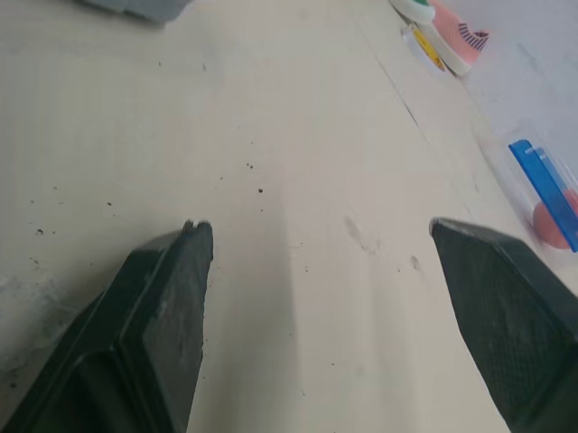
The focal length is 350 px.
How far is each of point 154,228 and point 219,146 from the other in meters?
0.05

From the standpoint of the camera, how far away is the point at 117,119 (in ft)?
0.37

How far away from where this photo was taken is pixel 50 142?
9.4 centimetres

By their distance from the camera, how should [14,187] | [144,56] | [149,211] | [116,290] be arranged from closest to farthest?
[116,290]
[14,187]
[149,211]
[144,56]

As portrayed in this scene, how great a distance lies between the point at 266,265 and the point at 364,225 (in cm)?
7.9

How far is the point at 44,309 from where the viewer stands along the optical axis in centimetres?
7.6

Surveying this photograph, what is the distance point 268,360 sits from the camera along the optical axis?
0.11 metres

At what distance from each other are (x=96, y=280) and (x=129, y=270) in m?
0.02

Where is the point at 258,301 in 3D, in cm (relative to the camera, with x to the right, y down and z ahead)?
(-1.0, 2.8, 11.4)

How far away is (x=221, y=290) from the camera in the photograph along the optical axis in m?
0.11

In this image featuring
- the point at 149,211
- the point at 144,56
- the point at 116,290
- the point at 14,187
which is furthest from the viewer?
the point at 144,56

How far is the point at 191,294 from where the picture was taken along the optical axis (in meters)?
0.08

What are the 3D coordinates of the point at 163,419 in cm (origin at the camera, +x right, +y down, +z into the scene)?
(-2.2, 3.6, 6.1)

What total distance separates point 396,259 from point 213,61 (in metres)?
0.13

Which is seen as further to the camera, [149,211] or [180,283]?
[149,211]

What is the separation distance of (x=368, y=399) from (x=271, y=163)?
10.1 cm

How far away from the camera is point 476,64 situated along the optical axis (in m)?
0.62

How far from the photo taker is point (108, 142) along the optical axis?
4.15 inches

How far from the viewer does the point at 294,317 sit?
12.2 cm

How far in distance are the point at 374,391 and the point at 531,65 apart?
2.182 feet

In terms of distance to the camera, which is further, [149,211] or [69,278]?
[149,211]

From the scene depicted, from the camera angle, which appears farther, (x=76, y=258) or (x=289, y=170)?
(x=289, y=170)

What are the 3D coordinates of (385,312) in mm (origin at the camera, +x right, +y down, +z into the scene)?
(43, 44, 160)
